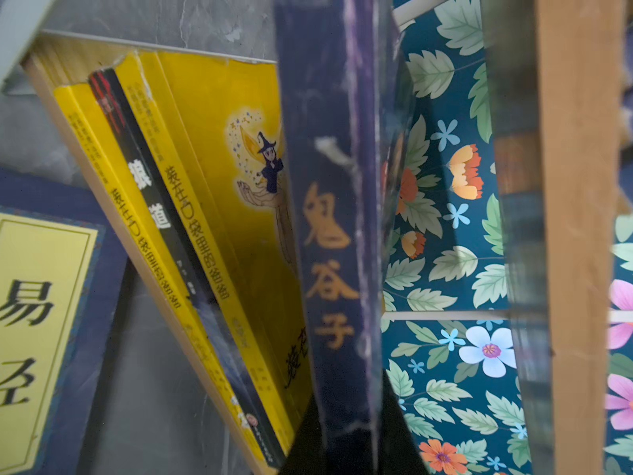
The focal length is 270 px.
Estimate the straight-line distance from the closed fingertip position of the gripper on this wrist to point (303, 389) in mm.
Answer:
83

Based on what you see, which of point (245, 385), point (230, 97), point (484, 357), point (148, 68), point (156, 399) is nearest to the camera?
point (148, 68)

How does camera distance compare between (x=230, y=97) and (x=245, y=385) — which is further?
(x=245, y=385)

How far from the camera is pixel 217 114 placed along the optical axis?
12.6 cm

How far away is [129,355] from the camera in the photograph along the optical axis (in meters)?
0.167

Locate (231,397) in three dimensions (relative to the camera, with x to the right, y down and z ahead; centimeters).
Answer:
(-4.7, 8.5, 16.2)

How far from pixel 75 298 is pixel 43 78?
0.086 metres

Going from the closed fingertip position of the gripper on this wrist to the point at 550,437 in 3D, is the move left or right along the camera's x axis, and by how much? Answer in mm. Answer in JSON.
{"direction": "right", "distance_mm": 65}

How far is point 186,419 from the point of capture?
0.190 meters

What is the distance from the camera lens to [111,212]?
0.137 m

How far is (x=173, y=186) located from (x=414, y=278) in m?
0.343

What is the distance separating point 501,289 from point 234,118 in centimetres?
36.8

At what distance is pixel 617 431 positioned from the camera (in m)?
0.321

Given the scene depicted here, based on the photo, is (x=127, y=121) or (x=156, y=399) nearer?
(x=127, y=121)

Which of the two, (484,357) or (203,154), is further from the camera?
(484,357)

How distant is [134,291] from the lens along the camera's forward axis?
0.171 metres

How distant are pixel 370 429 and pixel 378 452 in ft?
0.037

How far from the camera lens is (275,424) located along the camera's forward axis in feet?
0.515

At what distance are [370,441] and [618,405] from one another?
1.620 ft

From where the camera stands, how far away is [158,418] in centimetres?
17.6

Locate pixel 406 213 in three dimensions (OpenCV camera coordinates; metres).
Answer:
(0.125, -0.031, 0.352)

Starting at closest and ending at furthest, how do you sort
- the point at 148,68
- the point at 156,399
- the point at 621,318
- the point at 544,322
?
the point at 544,322, the point at 148,68, the point at 156,399, the point at 621,318

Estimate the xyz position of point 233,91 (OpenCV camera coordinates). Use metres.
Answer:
(-0.039, -0.066, 0.132)

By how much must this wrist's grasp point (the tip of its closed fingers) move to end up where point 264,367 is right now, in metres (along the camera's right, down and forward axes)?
(-0.037, 0.015, 0.049)

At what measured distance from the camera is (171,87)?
112 mm

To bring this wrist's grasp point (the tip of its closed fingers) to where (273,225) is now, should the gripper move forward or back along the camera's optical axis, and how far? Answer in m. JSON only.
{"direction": "forward", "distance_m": 0.057}

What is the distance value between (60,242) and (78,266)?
1.2 cm
